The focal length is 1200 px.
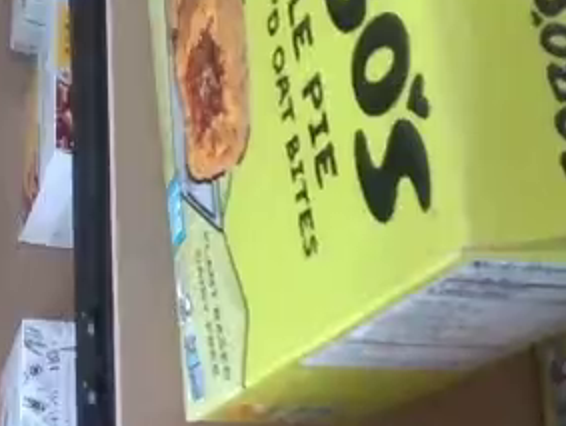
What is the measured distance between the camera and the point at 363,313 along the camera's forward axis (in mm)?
225

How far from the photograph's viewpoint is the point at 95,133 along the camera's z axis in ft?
1.23

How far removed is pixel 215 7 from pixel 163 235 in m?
0.07

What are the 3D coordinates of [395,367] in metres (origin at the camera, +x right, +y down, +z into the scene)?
(0.025, 0.034, 0.266)

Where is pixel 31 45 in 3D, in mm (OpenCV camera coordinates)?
(-220, -147, 1050)

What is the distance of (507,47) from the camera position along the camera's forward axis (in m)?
0.20

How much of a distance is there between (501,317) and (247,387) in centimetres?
7.3

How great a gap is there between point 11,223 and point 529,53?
2.764 ft

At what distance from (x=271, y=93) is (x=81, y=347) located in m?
0.14

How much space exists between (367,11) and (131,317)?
0.14 metres

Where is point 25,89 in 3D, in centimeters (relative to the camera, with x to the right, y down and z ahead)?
(-22.6, -10.9, 105.3)

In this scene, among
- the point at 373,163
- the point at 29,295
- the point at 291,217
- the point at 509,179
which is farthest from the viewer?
the point at 29,295

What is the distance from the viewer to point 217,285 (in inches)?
11.58

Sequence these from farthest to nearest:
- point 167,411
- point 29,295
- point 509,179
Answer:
1. point 29,295
2. point 167,411
3. point 509,179

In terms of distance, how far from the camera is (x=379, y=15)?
0.22 meters

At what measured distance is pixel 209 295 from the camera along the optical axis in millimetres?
300

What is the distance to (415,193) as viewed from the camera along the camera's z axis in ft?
0.68

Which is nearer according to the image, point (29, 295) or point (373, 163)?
point (373, 163)

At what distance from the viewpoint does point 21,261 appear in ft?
3.25

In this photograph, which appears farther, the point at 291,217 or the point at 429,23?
the point at 291,217

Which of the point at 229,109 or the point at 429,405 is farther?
the point at 429,405

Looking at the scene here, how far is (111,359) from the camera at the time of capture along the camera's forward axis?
331mm

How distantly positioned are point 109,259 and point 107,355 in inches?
1.12
